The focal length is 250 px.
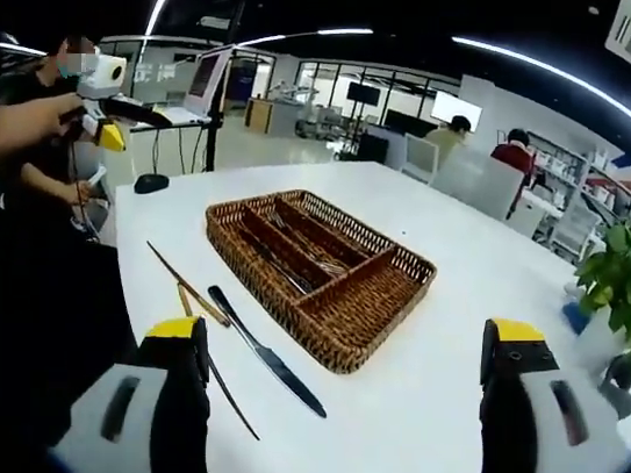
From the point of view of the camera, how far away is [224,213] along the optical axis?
450mm

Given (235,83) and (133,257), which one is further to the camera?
(235,83)

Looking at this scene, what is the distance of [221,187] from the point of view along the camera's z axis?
61.1cm

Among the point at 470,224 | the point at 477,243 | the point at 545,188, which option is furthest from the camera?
the point at 545,188

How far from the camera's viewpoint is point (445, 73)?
3483mm

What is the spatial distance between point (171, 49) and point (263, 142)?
3704mm

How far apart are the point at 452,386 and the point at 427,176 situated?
202.4 centimetres

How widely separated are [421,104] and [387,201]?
14.936ft

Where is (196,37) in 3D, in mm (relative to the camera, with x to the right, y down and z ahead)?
(-2978, -4487, 3817)

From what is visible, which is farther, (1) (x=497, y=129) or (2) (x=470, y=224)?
(1) (x=497, y=129)

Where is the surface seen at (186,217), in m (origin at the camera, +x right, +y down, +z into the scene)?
(-0.272, -0.033, 0.464)

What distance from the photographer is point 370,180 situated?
925 millimetres

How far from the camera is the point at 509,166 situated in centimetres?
86.2

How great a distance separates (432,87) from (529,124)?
2087 mm

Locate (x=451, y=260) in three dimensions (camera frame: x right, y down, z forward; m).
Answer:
(0.321, 0.064, 0.520)

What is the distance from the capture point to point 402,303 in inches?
14.51

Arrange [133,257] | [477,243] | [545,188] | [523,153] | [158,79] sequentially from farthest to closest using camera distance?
1. [158,79]
2. [545,188]
3. [523,153]
4. [477,243]
5. [133,257]

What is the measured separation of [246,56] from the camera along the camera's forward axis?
4500mm

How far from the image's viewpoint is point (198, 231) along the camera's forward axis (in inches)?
17.07

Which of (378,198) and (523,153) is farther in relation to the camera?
(523,153)

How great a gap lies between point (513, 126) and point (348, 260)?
14.857 feet

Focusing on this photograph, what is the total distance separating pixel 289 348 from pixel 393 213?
0.53 meters

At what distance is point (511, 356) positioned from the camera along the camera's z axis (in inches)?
2.42
